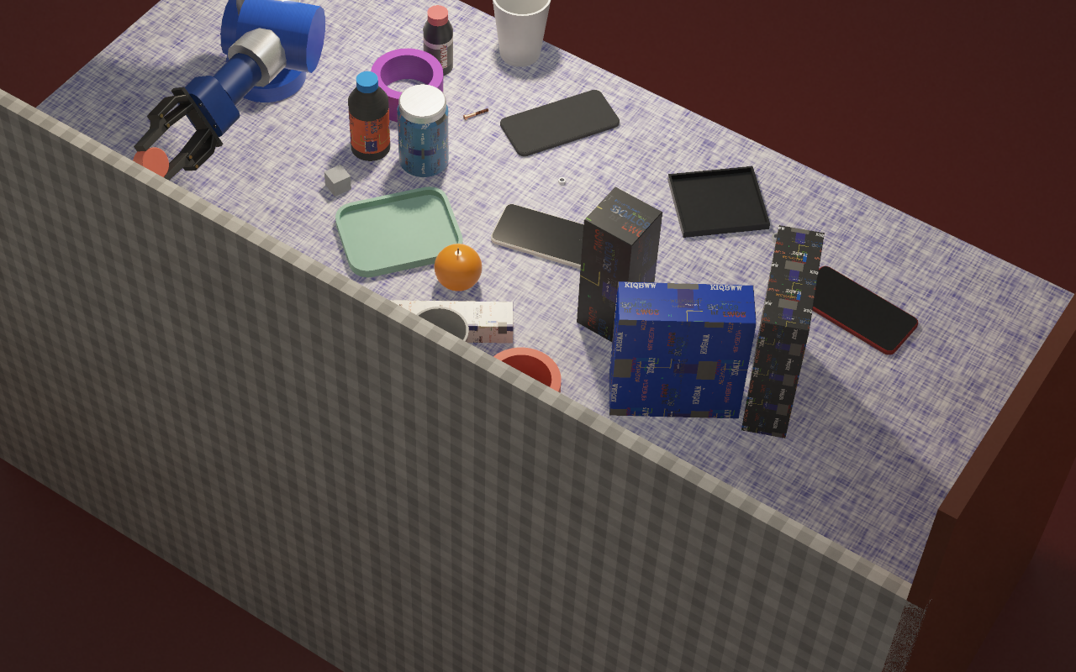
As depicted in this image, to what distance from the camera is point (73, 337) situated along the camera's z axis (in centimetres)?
271.6

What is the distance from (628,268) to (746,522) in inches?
19.68

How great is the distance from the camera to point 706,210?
107.83 inches

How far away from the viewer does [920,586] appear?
1960mm

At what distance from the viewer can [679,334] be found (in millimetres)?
2387

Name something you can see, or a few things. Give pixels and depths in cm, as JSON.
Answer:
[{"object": "bottle", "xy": [369, 118], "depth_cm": 271.5}, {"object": "cube", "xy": [337, 180], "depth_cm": 272.2}]

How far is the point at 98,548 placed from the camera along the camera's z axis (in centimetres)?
310.0

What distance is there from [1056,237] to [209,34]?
1581 millimetres

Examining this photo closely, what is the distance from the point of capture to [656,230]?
247.9 centimetres

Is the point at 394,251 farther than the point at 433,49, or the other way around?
the point at 433,49

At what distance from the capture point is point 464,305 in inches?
101.61

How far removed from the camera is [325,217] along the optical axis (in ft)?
8.907

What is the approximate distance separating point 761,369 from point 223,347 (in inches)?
26.49

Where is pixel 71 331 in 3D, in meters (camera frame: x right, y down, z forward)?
(-0.642, -0.006, 2.708)

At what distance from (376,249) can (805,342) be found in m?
0.644

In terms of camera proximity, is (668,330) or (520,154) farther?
(520,154)

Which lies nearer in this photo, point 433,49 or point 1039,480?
point 1039,480

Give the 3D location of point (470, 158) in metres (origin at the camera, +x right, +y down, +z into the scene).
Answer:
(-0.096, -0.252, 2.791)
